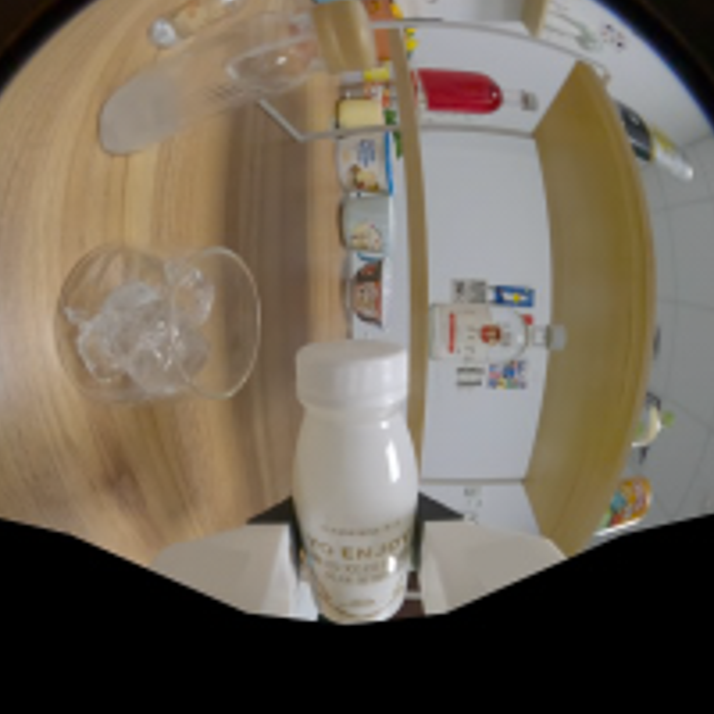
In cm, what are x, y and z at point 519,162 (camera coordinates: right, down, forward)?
(112.7, -131.0, 159.6)

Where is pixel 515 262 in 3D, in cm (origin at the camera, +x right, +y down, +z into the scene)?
(103.8, -60.3, 177.5)

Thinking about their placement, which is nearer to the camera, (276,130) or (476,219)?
(276,130)

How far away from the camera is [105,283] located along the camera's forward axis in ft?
0.309

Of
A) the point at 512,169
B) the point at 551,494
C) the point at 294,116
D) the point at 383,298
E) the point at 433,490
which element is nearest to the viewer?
the point at 551,494

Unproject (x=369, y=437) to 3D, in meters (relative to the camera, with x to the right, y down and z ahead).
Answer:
(0.004, 0.024, 0.090)

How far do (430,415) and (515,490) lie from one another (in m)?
1.029

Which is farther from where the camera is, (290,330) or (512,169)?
(512,169)

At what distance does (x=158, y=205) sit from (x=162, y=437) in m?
0.150

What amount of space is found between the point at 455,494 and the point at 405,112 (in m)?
2.519

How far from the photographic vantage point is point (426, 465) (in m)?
2.195

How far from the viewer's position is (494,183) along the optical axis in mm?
1678

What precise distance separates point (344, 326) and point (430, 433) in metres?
1.716

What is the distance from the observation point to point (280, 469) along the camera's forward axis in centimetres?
35.0

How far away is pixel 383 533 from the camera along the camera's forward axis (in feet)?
0.300

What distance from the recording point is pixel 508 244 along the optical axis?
175.8cm

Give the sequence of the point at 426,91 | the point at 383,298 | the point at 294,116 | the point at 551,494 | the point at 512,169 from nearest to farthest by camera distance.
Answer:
the point at 426,91 → the point at 551,494 → the point at 294,116 → the point at 383,298 → the point at 512,169

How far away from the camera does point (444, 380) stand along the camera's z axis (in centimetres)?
203.2

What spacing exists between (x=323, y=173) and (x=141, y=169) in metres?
0.383

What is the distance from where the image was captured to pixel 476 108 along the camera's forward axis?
0.157 m

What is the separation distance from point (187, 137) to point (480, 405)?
2161 mm

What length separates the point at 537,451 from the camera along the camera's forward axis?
13.65 inches

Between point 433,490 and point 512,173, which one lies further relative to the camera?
point 433,490
